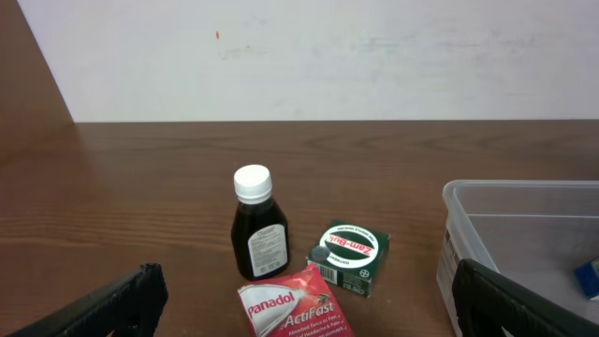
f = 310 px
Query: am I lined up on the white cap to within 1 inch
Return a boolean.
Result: False
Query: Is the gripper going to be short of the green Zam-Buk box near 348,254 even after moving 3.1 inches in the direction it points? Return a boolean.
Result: True
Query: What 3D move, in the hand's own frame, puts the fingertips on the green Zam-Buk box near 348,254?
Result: 1.7 inches right / 4.8 inches down / 5.8 inches forward.
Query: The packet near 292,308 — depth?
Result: 8.9 inches.
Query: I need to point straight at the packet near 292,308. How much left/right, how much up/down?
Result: 0.3 inches left / 4.8 inches down.
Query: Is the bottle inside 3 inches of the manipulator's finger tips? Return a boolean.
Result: False
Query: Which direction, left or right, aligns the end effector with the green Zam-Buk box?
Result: Right.
